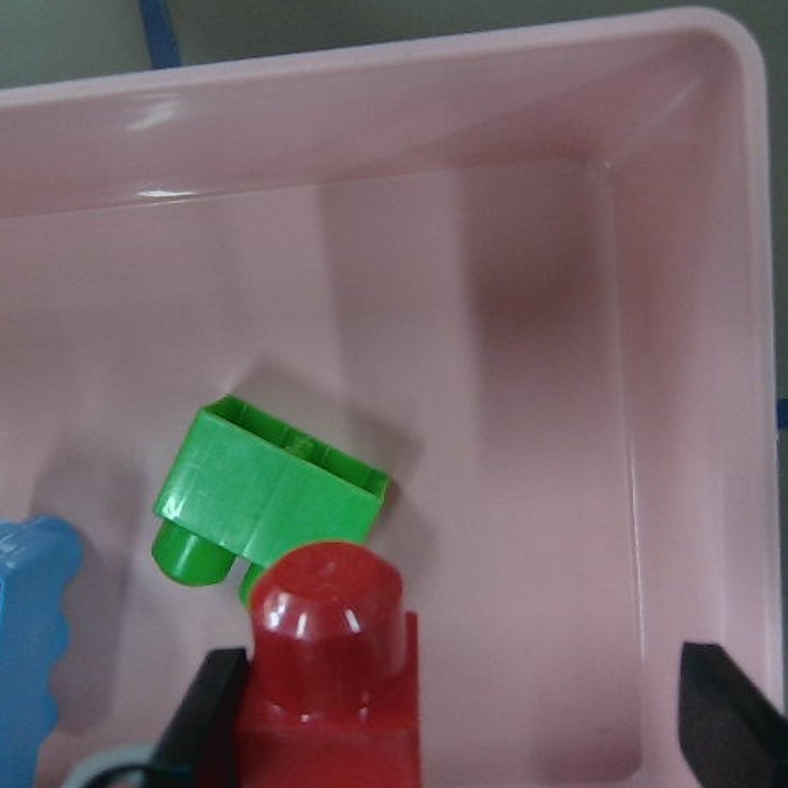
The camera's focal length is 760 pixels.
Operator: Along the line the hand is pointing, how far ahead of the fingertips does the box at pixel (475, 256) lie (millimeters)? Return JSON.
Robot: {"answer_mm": 104}
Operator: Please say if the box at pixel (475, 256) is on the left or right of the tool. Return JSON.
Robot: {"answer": "right"}
